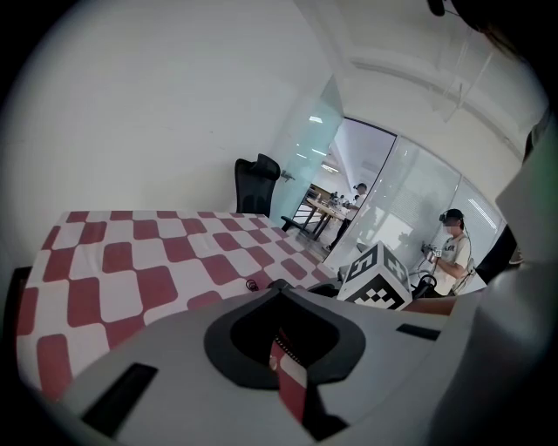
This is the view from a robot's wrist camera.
(1) The spot at pixel (173,203) is further than the spot at pixel (391,278) by how much?
Solution: 2.3 ft.
(2) What's the distance from my viewpoint to the spot at pixel (256,199)?
Solution: It's roughly 3.9 ft from the lens.
(3) is the spot at pixel (273,199) behind the spot at pixel (336,159) depth-wise
Yes or no?
Solution: no
(4) In this picture, how far from the camera is the spot at pixel (297,231)?
Solution: 10.1 ft, roughly.
(5) How much distance separates the camera from the spot at pixel (316,110)?
Solution: Estimated at 4.0 ft.
(6) how far away is the spot at pixel (297,231) from the spot at pixel (336,159)
Solution: It comes to 6.0 ft.
